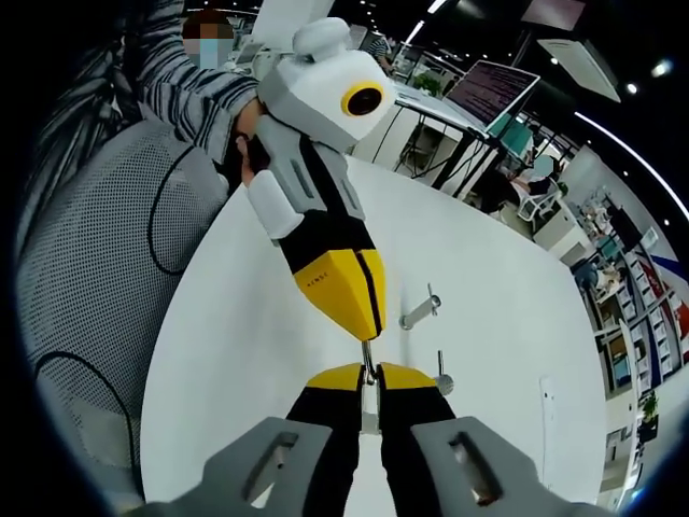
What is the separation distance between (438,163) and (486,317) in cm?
201.5

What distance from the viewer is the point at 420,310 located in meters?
0.23

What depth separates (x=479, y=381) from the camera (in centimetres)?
24.8

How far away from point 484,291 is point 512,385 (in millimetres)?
173

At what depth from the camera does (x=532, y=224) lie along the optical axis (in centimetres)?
289.3

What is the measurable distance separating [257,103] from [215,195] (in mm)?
219

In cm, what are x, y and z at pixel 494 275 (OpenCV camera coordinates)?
(27.0, 2.3, 39.8)

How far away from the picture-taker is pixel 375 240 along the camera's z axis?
1.080 ft

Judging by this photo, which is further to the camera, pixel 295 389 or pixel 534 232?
pixel 534 232

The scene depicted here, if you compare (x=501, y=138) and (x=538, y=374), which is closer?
(x=538, y=374)

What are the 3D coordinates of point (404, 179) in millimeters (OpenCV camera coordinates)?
(102, -189, 481)

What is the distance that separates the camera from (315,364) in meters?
0.20

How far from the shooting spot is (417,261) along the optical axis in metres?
0.34

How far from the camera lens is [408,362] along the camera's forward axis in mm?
236

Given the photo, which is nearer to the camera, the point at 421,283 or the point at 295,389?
the point at 295,389

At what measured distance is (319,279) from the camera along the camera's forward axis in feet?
0.32

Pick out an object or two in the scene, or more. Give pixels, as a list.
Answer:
- thin cotter pin (368, 354)

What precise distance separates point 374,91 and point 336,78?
26 millimetres
